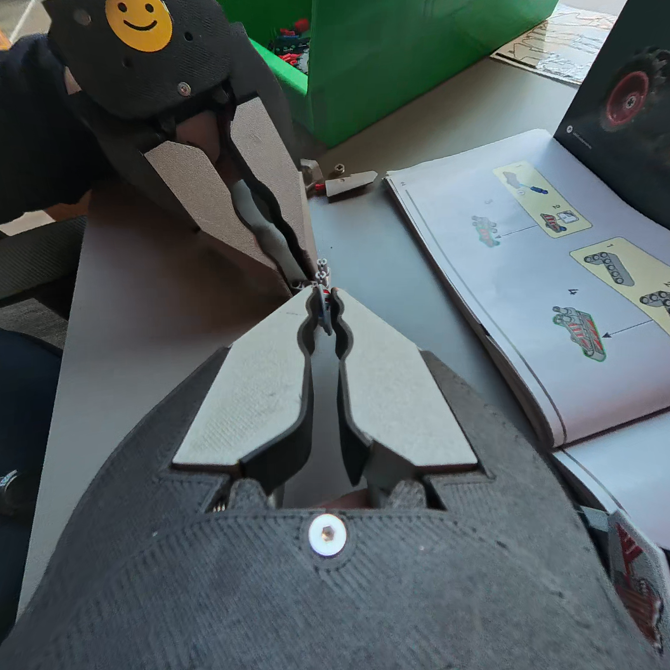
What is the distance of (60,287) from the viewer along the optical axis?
0.341 metres

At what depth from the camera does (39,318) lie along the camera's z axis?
1.135 m

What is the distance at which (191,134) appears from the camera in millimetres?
163

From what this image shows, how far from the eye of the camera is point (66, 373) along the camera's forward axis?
0.619 ft

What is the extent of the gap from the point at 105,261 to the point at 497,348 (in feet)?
0.868

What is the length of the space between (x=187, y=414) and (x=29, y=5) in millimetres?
4508

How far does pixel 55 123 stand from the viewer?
22.1cm

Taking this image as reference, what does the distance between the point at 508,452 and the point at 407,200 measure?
0.184 m

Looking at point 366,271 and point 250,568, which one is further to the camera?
point 366,271

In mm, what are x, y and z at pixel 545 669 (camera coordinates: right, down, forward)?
(25, 40, 41)

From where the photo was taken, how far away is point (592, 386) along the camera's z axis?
0.143 metres

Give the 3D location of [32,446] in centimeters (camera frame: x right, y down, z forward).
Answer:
(-22.5, 8.2, 22.9)

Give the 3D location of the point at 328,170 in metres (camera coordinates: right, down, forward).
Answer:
(-0.005, -0.130, 0.239)

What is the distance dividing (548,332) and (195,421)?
162 mm

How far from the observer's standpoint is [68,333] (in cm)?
20.0

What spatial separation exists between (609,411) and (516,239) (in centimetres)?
10.4

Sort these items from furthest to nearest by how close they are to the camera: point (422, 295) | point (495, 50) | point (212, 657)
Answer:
point (495, 50) → point (422, 295) → point (212, 657)

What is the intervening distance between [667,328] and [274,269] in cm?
19.1

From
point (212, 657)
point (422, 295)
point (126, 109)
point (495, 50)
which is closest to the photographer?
point (212, 657)

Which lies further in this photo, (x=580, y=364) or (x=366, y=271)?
(x=366, y=271)

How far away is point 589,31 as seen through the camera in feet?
0.898

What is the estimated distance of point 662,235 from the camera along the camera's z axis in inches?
7.04

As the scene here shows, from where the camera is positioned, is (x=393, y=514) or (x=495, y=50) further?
(x=495, y=50)
